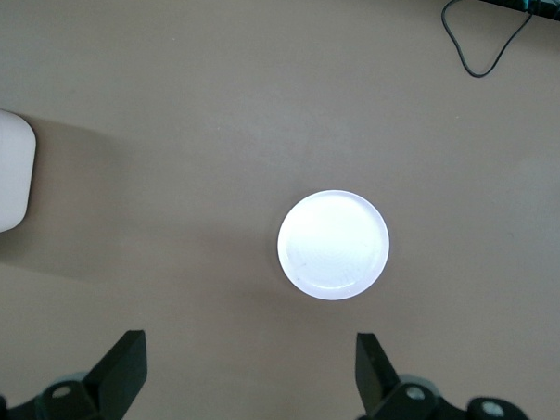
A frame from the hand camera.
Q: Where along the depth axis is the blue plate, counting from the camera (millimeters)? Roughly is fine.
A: can't see any blue plate
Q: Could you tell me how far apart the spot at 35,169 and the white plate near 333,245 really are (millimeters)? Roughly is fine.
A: 522
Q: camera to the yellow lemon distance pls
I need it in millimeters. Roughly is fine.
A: not in the image
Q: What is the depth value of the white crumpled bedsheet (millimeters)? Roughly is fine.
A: not visible
